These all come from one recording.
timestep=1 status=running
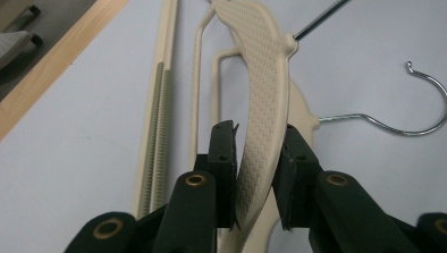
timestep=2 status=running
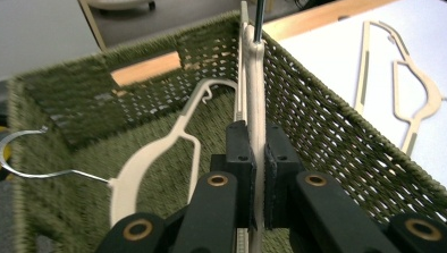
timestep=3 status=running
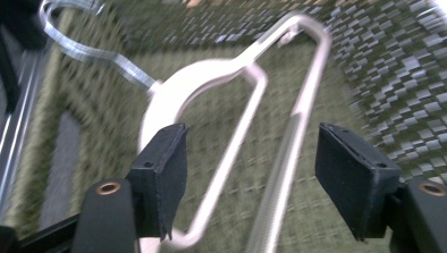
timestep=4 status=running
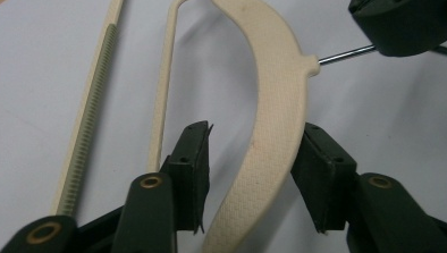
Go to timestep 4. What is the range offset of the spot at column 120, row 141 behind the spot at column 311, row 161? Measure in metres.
Around 0.059 m
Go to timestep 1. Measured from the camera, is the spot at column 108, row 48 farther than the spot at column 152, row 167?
Yes
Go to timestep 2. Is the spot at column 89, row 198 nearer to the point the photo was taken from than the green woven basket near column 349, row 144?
No
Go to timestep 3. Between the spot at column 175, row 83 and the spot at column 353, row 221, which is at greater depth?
The spot at column 175, row 83
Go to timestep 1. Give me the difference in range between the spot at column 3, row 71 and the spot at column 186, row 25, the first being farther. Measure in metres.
Around 1.214 m
